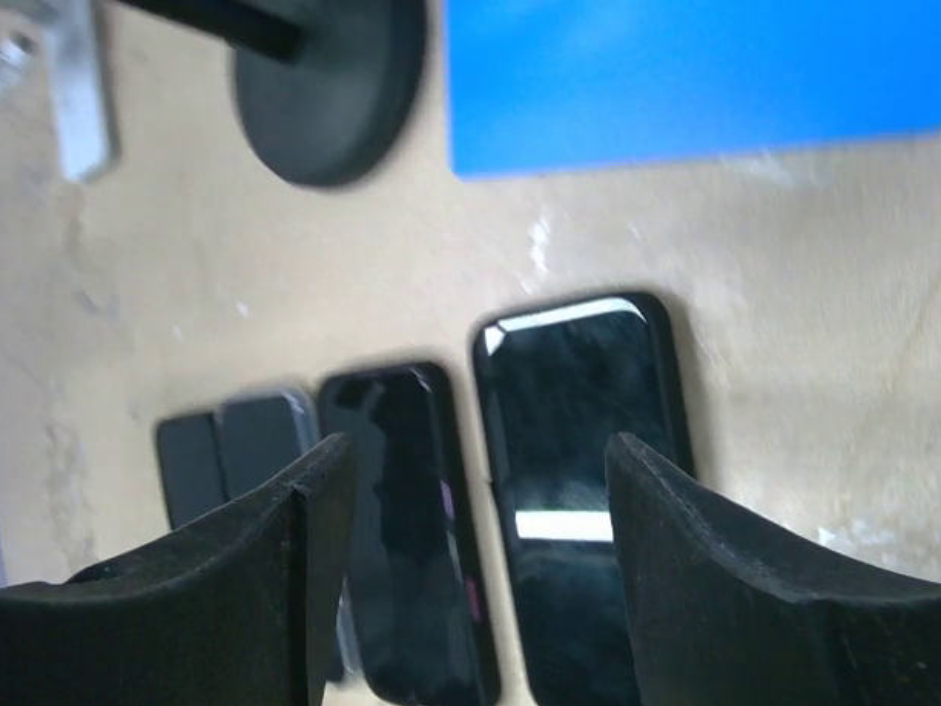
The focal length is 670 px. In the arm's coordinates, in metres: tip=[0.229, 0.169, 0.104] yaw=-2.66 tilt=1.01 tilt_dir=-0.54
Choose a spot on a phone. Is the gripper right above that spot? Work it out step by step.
Phone: pixel (577, 372)
Spot straight below the gripper: (640, 410)
Gap right in the image ≈ -0.022 m
Gap up in the image ≈ 0.012 m
Image right, in the arm's axes = (cos(yaw), sin(yaw)) = (cos(-2.66), sin(-2.66)) = (-0.886, -0.463)
Image up, in the arm's axes = (-sin(yaw), cos(yaw)) = (0.463, -0.886)
Move = gap right × image right + gap up × image up = -0.022 × (-0.886, -0.463) + 0.012 × (0.463, -0.886) = (0.025, 0.000) m
New position = tip + move = (0.229, 0.169) + (0.025, 0.000) = (0.254, 0.169) m
Length of the move = √(0.025² + 0.000²) = 0.025 m
Lined up (within 0.02 m)? 0.025 ≥ 0.02, so no
